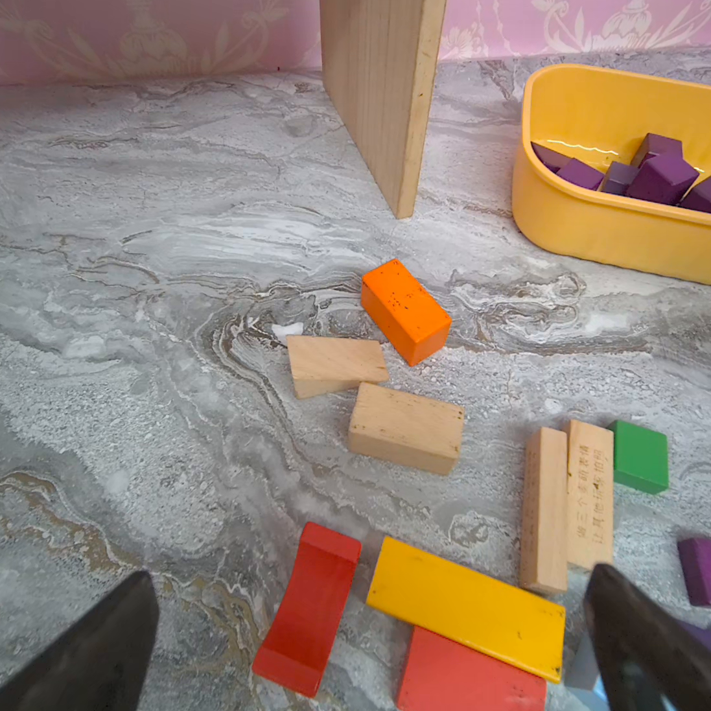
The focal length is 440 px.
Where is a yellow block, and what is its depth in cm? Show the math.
Pixel: (427, 591)
Opposite edges: (375, 569), (562, 646)
Size in pixels = √((562 - 375)² + (646 - 569)²) = 202 px
Physical size ≈ 9.0 cm
Distance = focal length · physical size / size in pixels = 440 · 9.0 / 202 = 19.6 cm
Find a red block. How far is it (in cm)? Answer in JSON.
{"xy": [293, 656], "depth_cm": 18.3}
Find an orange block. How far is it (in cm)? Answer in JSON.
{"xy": [397, 302], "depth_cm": 27.6}
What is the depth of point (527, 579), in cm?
21.3
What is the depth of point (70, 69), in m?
0.457
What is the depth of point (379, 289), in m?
0.282
